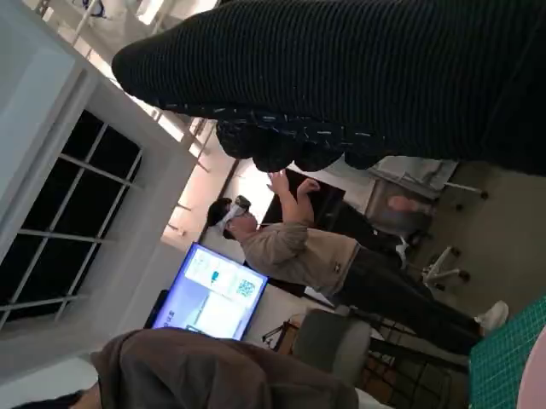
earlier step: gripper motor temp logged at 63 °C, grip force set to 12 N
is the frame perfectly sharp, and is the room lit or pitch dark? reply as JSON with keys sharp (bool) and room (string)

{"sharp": false, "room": "lit"}

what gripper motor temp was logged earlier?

63 °C

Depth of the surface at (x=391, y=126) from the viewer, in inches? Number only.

2.6

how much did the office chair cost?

can't tell from the photo

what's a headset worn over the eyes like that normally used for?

viewing virtual or augmented reality

